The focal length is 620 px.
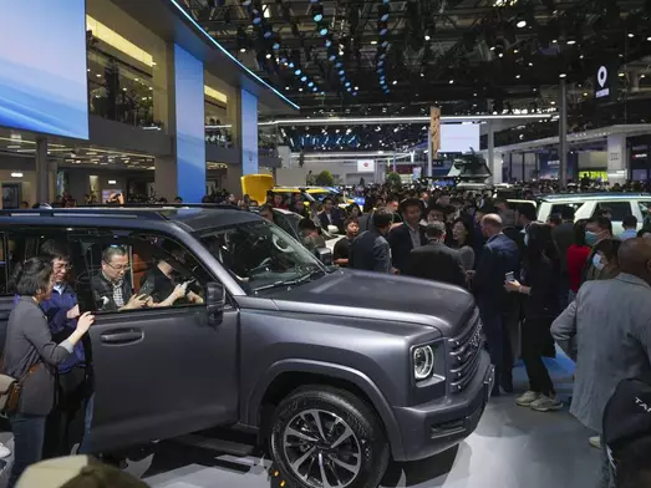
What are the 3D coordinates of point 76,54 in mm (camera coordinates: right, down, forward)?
(-4453, -3401, 11288)

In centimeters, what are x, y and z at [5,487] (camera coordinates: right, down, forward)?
(-218, 166, 431)

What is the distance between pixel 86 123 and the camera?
11.8 metres

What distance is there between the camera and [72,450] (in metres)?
4.12

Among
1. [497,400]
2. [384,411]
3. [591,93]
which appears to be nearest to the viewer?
[384,411]

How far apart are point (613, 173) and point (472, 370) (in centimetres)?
3407

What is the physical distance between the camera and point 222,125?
82.5ft

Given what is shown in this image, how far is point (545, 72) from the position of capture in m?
23.1

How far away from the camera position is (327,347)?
3846mm

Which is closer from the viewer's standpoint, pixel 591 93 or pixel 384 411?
pixel 384 411

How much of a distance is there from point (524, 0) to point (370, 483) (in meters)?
18.2

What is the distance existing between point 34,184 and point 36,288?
796 inches

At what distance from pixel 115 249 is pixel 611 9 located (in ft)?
55.4

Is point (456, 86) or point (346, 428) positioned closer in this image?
point (346, 428)

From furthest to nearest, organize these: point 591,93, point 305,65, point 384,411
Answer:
point 591,93, point 305,65, point 384,411

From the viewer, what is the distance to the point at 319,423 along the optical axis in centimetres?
395

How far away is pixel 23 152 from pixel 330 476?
58.7 feet

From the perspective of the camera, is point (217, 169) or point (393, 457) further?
point (217, 169)

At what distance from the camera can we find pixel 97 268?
14.6 feet

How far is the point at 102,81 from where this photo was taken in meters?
14.3

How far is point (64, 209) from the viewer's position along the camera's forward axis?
5004mm

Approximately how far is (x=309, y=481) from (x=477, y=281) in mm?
2676

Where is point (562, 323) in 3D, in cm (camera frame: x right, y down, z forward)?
(146, 49, 376)
